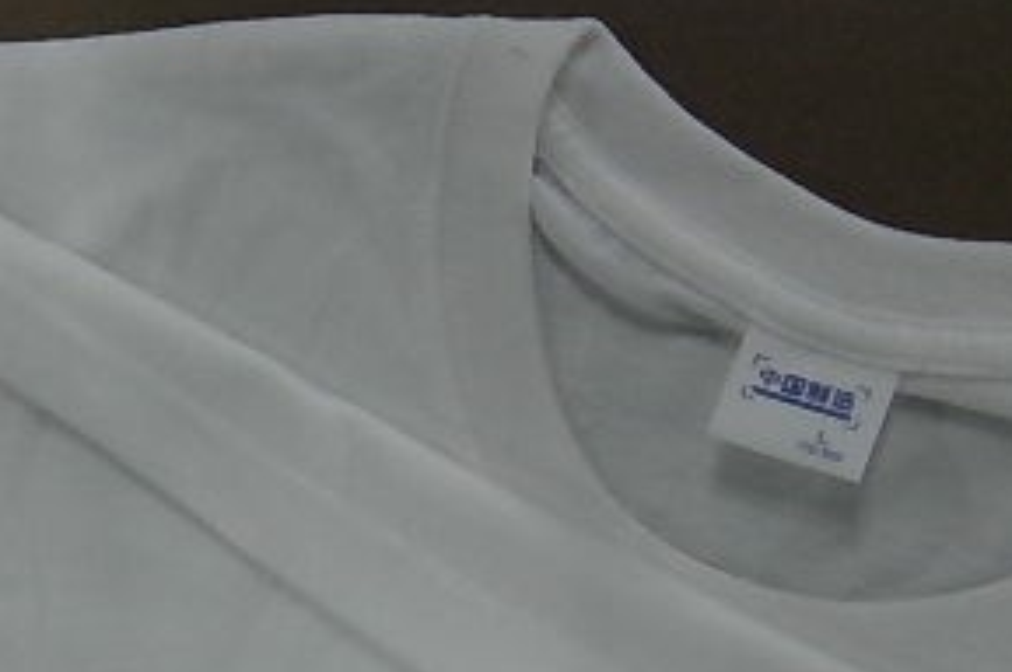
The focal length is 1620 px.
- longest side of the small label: 0.03 m
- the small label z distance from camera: 0.32 m
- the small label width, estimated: 0.02 m
